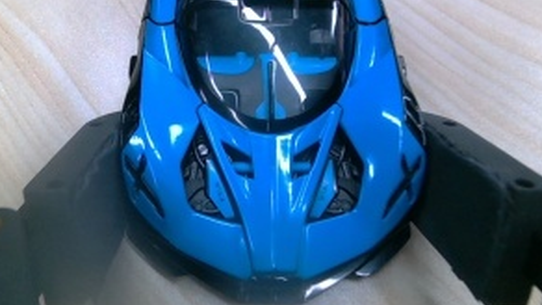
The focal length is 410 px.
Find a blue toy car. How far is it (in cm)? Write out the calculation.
Pixel: (273, 140)
Edges: (127, 96), (412, 96)
Size in the image = 412 - 127 = 285 px
Physical size ~ 5.7 cm
Distance from the camera = focal length * physical size / size in the image = 410 * 5.7 / 285 = 8.2 cm
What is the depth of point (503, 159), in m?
0.07
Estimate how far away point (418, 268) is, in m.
0.10
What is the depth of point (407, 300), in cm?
9.2
